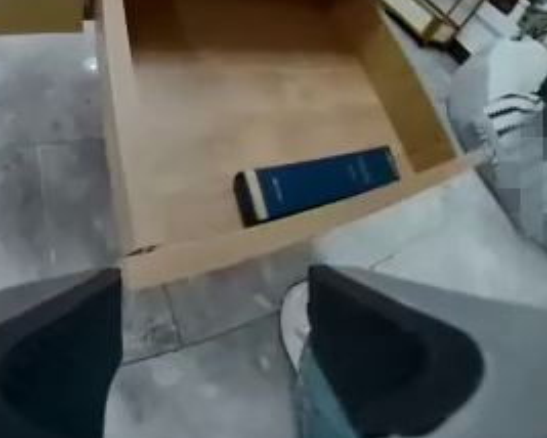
> How much deeper does the point at column 80, row 37 sit in the image than the drawer seen at column 244, row 74? Reply in plain English.
Compared with the drawer seen at column 244, row 74, the point at column 80, row 37 is farther from the lens by 30.6 cm.
> Could you tell me how far apart the point at column 121, row 99 and the drawer seen at column 244, row 74 really are? Reply in plain English.
The straight-line distance between the point at column 121, row 99 and the drawer seen at column 244, row 74 is 16.0 cm.
> Say the depth of the point at column 275, row 398. Reply in plain English.
The distance between the lens and the point at column 275, row 398 is 47.6 cm.
